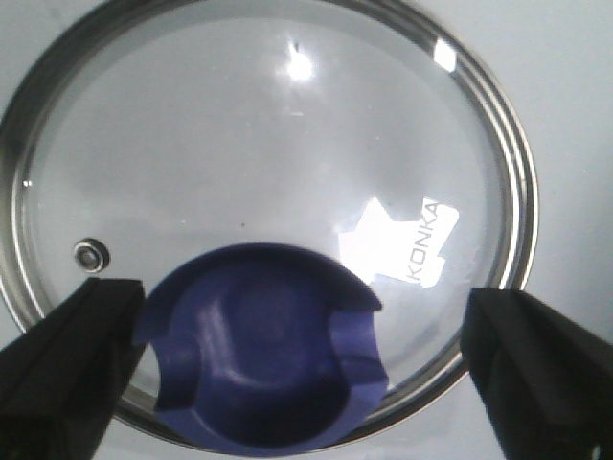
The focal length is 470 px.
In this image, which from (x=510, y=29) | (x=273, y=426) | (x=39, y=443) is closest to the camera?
(x=39, y=443)

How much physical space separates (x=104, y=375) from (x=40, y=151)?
0.095 m

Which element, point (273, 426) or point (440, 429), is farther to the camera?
point (440, 429)

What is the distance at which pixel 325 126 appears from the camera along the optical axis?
15.1 cm

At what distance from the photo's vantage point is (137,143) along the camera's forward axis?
0.149 m

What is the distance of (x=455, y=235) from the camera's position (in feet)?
0.553

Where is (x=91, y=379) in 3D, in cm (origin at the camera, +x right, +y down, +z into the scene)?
(-3.5, 2.8, 7.7)

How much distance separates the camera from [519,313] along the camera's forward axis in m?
0.094

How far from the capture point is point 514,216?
16.5cm

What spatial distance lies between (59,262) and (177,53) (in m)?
0.083

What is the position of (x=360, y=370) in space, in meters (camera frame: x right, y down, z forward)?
(0.013, 0.039, 0.115)

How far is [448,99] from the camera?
0.493ft

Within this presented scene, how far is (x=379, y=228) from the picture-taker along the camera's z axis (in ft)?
0.544

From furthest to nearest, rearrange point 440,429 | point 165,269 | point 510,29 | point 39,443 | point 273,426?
point 440,429
point 165,269
point 510,29
point 273,426
point 39,443

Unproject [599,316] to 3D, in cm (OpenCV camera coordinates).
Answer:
(11.4, 4.2, 18.6)

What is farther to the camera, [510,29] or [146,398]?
[146,398]

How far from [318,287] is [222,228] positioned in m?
0.062

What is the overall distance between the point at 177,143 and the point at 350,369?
0.087 meters

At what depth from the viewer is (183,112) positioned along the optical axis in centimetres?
14.7

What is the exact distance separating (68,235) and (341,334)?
102 millimetres

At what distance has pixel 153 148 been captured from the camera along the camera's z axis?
150mm

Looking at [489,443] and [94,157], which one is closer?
[94,157]

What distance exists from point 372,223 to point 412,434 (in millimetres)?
101
